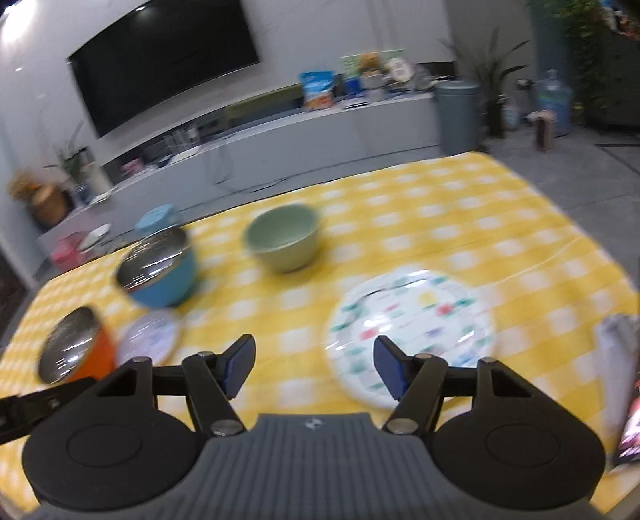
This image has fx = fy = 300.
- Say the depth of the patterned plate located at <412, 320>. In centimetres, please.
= 25.8
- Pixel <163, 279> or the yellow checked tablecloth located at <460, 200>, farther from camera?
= yellow checked tablecloth located at <460, 200>
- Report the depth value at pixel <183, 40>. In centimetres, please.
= 119.4
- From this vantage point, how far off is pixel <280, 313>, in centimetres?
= 31.6
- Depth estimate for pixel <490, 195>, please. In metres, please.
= 0.382
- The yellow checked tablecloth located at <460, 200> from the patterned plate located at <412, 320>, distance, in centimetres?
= 23.2
